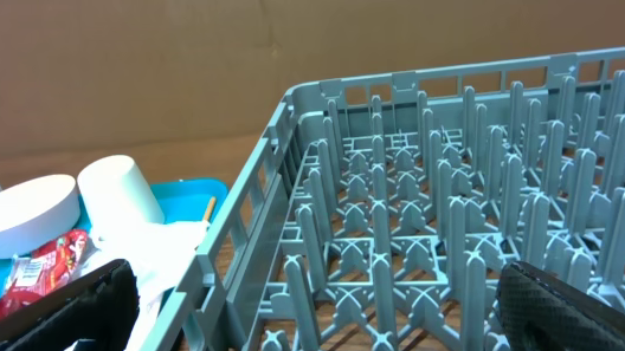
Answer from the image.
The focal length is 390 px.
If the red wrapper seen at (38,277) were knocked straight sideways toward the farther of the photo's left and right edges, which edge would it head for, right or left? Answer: Right
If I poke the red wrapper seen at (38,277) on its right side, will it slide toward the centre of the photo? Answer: No
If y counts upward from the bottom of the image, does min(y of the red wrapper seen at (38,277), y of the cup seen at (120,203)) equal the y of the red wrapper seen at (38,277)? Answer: Yes
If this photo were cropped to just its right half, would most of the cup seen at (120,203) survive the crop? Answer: No
